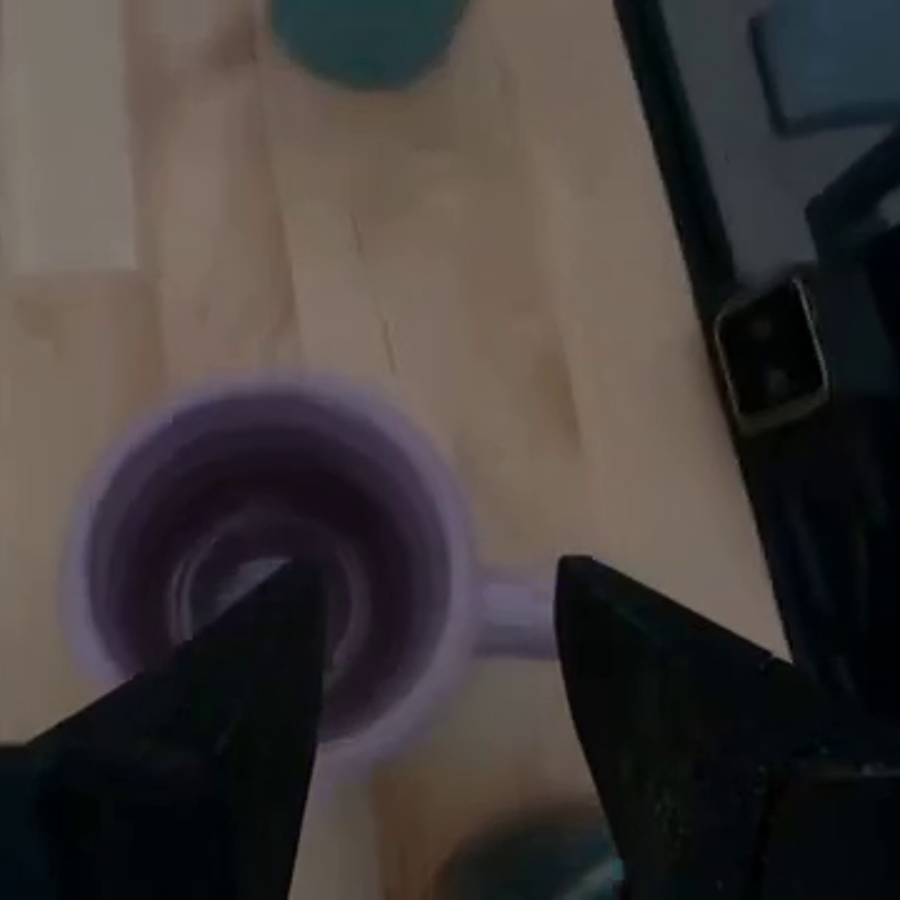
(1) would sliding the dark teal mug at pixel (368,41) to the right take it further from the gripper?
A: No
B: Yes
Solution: A: No
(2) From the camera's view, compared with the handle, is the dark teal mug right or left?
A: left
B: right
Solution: A: left
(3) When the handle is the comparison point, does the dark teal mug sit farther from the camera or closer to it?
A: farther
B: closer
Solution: A: farther
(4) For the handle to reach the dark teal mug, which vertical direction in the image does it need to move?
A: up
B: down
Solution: A: up
